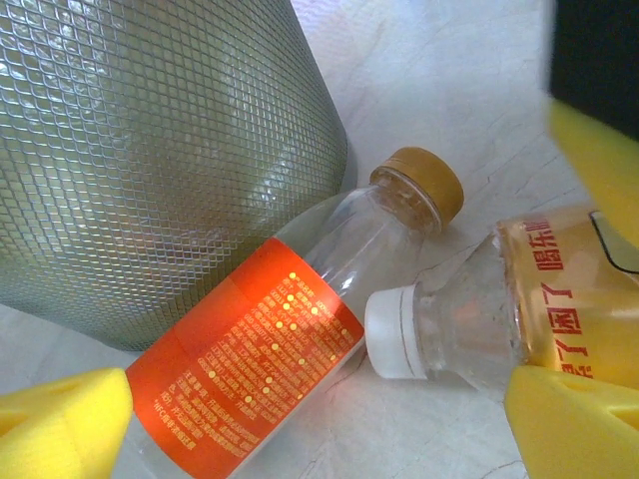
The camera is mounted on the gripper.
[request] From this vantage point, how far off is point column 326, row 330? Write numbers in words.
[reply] Fourteen centimetres.
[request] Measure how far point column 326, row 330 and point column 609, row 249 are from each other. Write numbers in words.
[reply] Nine centimetres.
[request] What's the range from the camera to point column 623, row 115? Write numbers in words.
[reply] Five centimetres.
